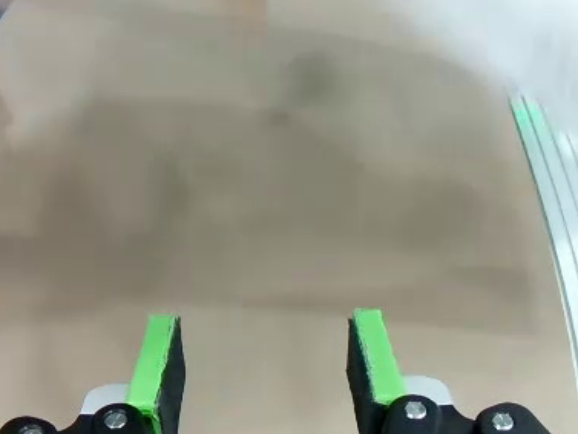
(1) How much distance separates the camera from the surface at x=62, y=55?
Solution: ~54.8 cm
(2) How much distance separates the camera from the surface at x=515, y=129?
Solution: ~56.2 cm
(3) How much distance separates the camera from the surface at x=391, y=256?
Solution: ~45.4 cm
(4) How much distance separates the camera from the surface at x=94, y=92?
Solution: ~52.1 cm
(5) How much distance separates the camera from the surface at x=115, y=264?
Solution: ~42.0 cm
(6) How much distance separates the camera from the surface at x=213, y=348?
Solution: ~39.2 cm
(7) how far the surface at x=62, y=55 from the surface at x=391, y=256
Solution: ~39.9 cm
